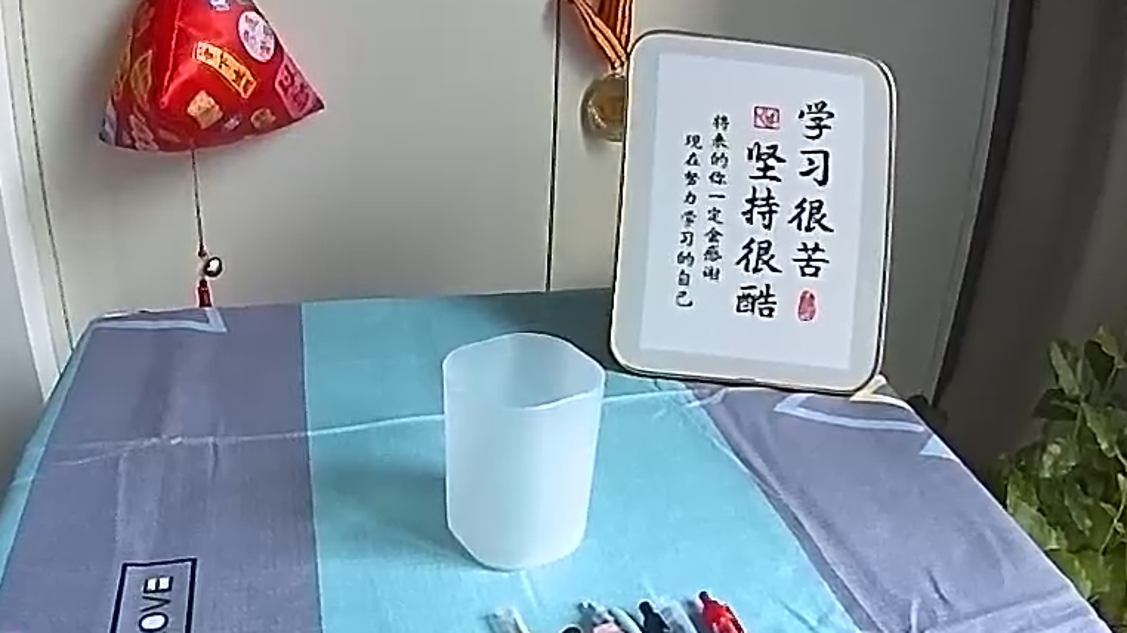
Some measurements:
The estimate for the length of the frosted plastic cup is 12 cm.
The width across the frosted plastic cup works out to 7 cm.
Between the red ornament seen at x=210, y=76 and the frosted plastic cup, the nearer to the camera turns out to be the frosted plastic cup.
